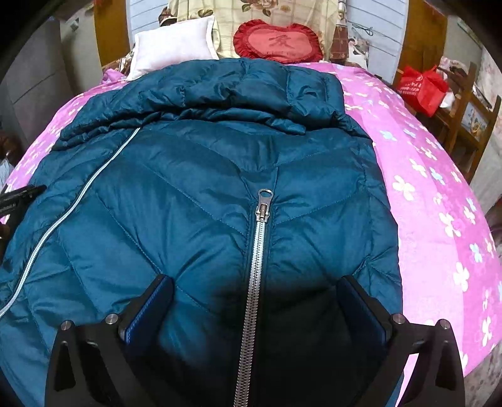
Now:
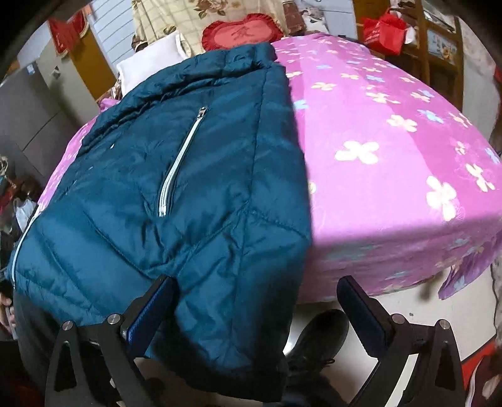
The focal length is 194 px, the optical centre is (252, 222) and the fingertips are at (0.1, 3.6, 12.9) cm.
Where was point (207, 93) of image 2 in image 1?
[264, 142]
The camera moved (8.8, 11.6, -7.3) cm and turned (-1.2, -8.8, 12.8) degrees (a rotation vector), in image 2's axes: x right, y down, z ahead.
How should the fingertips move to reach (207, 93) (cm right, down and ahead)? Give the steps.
Match in image 1: (264, 142)
Lens distortion: too large to triangulate
Estimated depth: about 23.8 cm
Right of the camera: about -6.7 cm
Down from the camera: about -19.3 cm
From the fingertips = (right, down, depth) - fingertips = (-6.7, -19.3, 23.8) - (0.1, 3.6, 12.9) = (-6.8, -22.9, 10.9) cm
Would closing now pinch that exact spot? no
